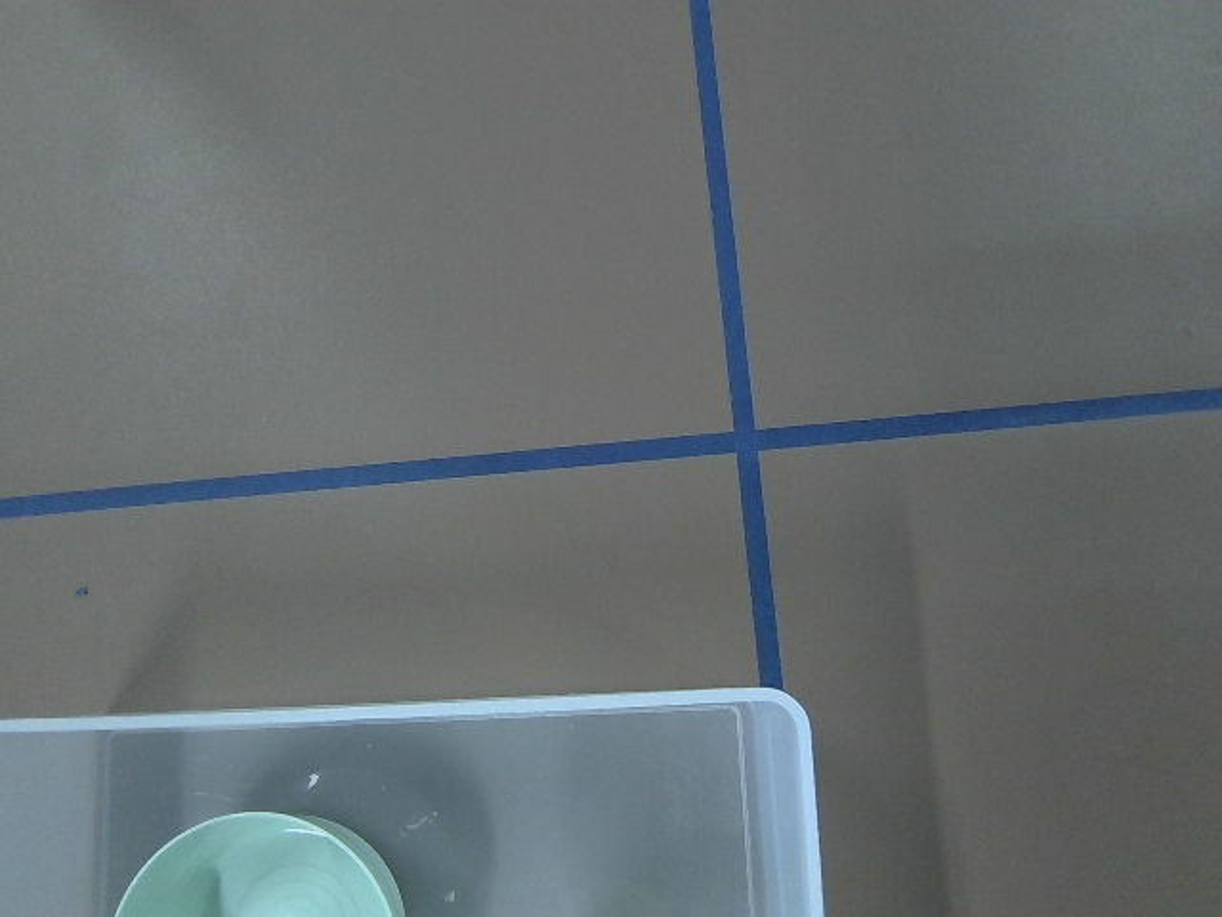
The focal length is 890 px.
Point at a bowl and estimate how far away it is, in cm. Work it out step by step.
Position in the image: (258, 872)
Endpoints: (146, 864), (386, 864)
Span in the image = 386 − 146 = 240 px
True span ≈ 9.6 cm
Depth = focal length × true span / span in the image = 890 × 9.6 / 240 = 35.6 cm
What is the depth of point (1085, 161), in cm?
41.7
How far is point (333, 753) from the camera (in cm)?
39.9
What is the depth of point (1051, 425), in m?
0.40
